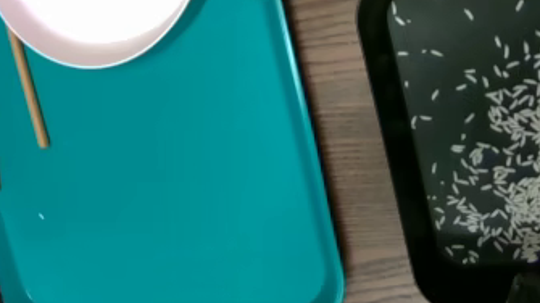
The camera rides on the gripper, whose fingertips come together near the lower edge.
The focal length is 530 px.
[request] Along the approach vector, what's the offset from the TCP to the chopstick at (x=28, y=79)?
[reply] About 30.0 centimetres
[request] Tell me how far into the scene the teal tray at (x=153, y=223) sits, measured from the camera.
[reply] About 38.5 centimetres
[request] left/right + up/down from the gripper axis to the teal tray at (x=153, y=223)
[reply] Left by 7.4 centimetres, then down by 16.5 centimetres
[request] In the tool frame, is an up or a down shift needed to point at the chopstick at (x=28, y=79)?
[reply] Down
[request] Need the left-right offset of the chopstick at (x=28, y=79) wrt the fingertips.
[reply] Left by 17.3 centimetres
